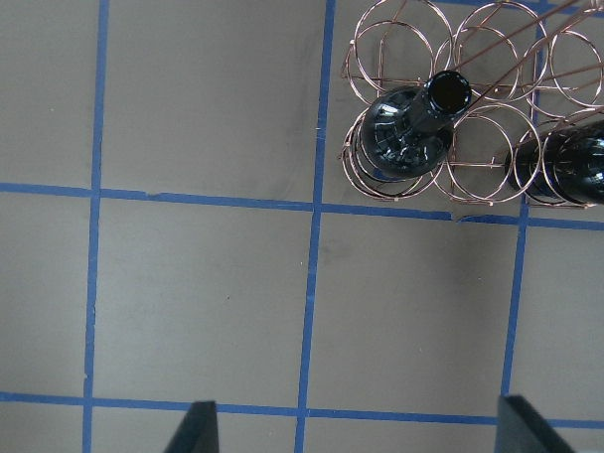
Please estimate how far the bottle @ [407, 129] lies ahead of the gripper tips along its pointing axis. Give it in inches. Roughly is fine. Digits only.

7

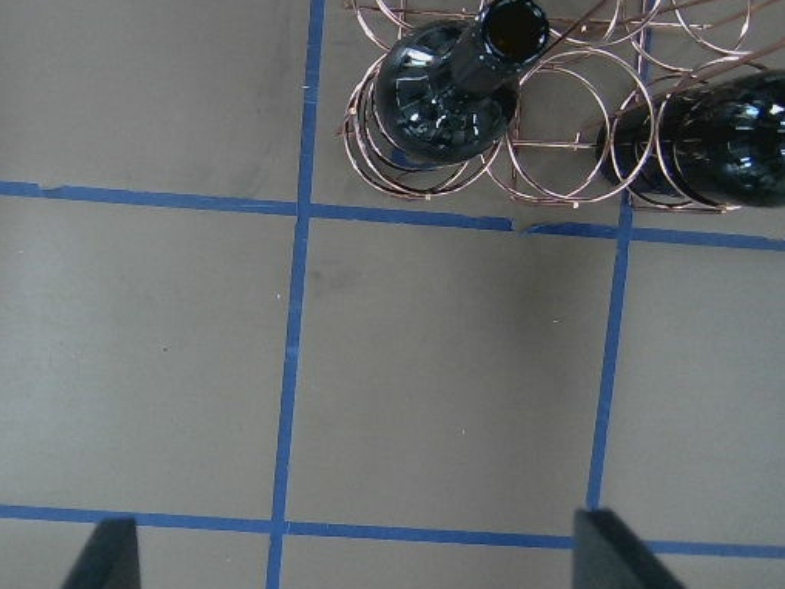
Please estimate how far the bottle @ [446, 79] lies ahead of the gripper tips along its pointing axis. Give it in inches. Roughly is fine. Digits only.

7

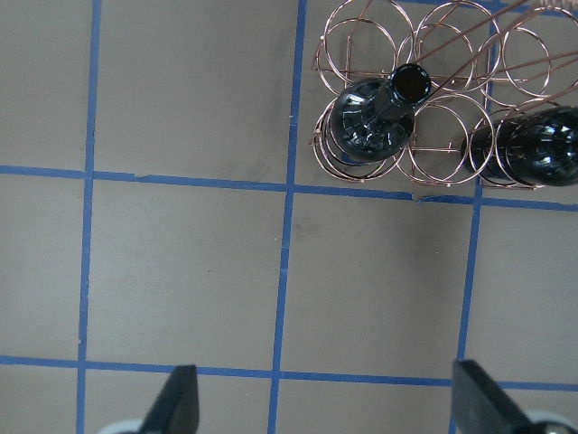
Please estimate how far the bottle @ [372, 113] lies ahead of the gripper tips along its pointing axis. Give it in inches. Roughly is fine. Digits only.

7

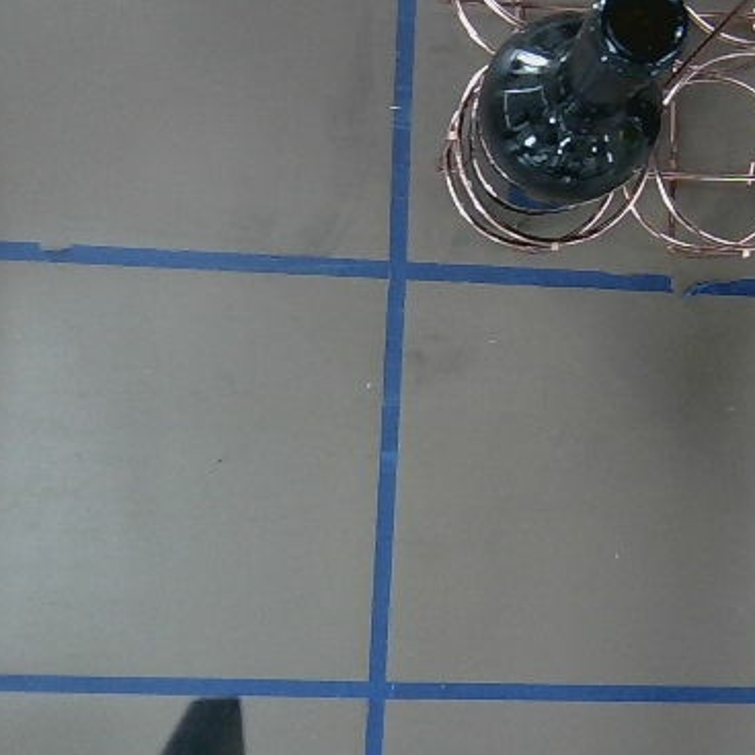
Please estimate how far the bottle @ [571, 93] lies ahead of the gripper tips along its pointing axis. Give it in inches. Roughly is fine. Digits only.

7

